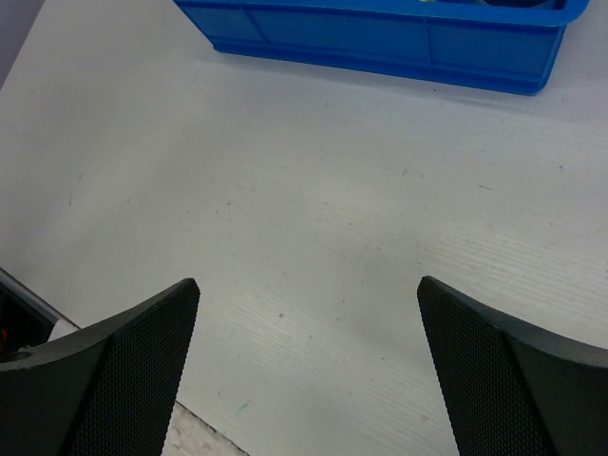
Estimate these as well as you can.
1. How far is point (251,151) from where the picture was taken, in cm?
37.2 cm
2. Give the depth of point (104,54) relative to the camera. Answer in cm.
49.5 cm
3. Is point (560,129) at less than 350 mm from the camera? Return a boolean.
true
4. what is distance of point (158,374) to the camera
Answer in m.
0.109 m
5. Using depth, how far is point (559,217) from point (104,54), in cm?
55.7 cm
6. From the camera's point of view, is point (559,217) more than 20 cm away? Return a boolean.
true
